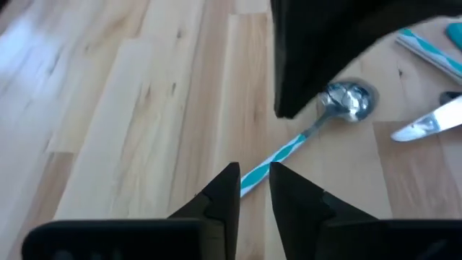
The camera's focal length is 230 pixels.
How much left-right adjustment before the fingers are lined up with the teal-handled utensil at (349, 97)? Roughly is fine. 8 centimetres right
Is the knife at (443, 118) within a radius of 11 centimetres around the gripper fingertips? no
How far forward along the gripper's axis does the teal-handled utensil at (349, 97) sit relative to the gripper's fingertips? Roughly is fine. 9 centimetres
